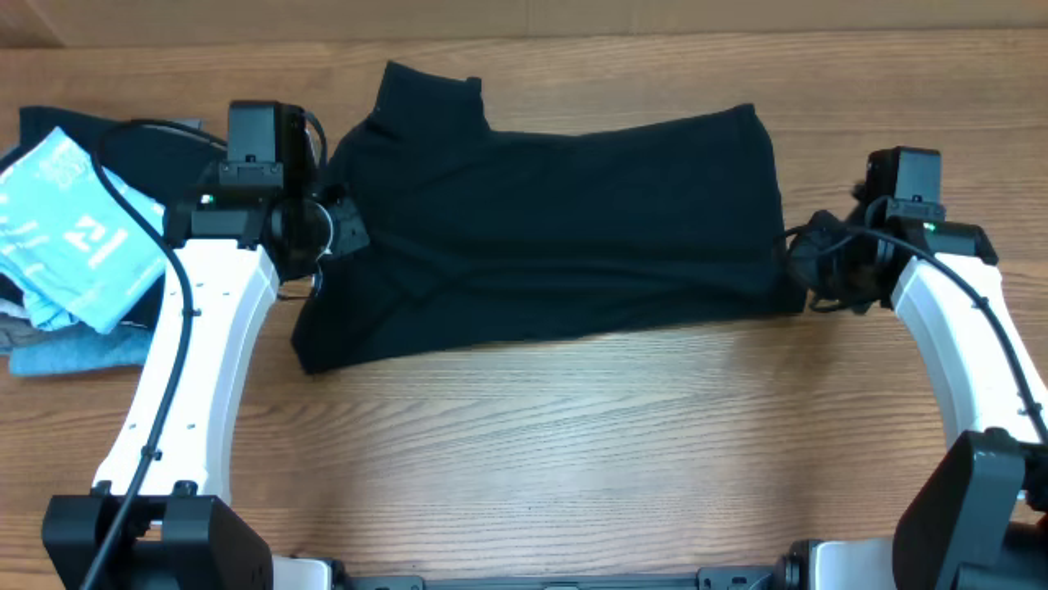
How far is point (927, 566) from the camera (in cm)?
45.5
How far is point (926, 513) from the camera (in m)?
0.47
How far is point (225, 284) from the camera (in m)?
0.49
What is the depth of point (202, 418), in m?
0.43
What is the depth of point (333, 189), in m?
0.70
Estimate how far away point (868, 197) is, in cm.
67.7
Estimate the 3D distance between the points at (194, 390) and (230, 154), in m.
0.21
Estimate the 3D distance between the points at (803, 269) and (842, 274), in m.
0.05
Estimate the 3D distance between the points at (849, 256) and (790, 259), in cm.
7.1
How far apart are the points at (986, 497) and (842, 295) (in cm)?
36.7
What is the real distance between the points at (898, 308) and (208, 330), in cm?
50.3
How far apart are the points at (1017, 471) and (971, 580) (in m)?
0.07
